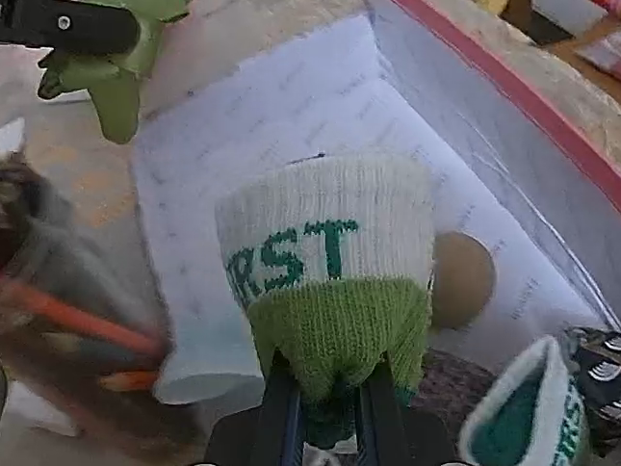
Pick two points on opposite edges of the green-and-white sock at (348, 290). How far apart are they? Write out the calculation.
Real size ≈ 3.9 cm
Edge pixels: (252, 328), (431, 258)
Size in pixels = √((431 − 252)² + (328 − 258)²) = 192 px
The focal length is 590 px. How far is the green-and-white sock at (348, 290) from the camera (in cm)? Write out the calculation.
Depth = focal length × real size ÷ size in pixels = 590 × 3.9 ÷ 192 = 12.0 cm
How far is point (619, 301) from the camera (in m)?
0.218
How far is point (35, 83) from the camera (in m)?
0.484
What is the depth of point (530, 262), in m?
0.269
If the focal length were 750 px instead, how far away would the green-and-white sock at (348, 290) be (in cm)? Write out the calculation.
Depth = focal length × real size ÷ size in pixels = 750 × 3.9 ÷ 192 = 15.2 cm
